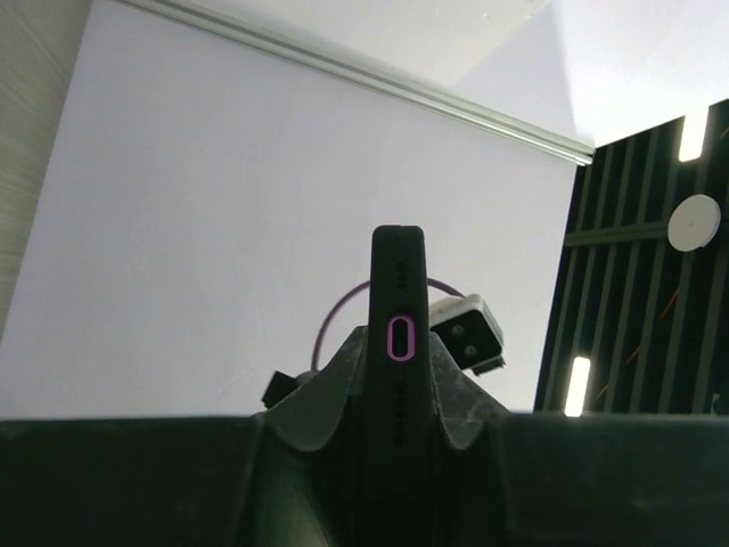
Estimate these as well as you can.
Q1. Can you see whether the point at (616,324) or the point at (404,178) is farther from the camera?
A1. The point at (616,324)

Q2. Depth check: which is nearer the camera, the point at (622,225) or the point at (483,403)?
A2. The point at (483,403)

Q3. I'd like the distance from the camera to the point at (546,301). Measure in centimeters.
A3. 102.5 cm

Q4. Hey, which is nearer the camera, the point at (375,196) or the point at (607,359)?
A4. The point at (375,196)

